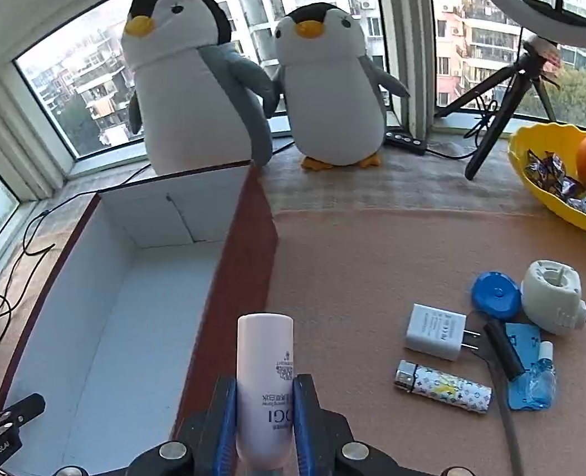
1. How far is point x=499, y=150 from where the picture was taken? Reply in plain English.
The z-distance from the camera to point x=499, y=150 is 43.7 centimeters.
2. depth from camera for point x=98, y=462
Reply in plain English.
Seen from the camera, point x=98, y=462 lies at a depth of 22.8 centimeters.
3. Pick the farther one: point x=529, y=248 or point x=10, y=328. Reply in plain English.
When point x=529, y=248 and point x=10, y=328 are compared by camera distance, the farther is point x=10, y=328.
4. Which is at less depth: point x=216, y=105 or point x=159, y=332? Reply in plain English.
Measured from the camera, the closer of point x=216, y=105 and point x=159, y=332 is point x=159, y=332.
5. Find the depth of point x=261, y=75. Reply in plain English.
Point x=261, y=75 appears at a camera distance of 39.5 centimeters.
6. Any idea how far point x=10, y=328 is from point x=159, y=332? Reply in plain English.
A straight line from point x=10, y=328 to point x=159, y=332 would be 29.0 centimeters long.
